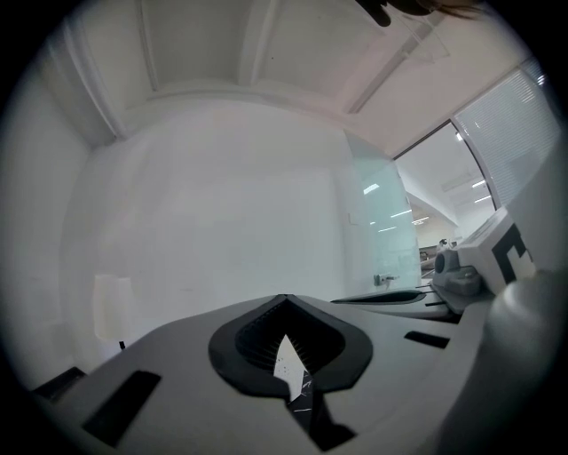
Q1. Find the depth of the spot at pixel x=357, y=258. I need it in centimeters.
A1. 88.0 cm

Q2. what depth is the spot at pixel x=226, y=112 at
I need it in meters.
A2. 0.863 m

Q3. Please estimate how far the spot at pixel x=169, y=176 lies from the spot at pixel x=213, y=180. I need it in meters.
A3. 0.292 m

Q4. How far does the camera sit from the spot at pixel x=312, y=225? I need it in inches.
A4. 32.6 in

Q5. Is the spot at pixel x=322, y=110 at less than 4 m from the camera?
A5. yep

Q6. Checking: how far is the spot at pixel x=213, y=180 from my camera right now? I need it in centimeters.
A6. 71.0 cm

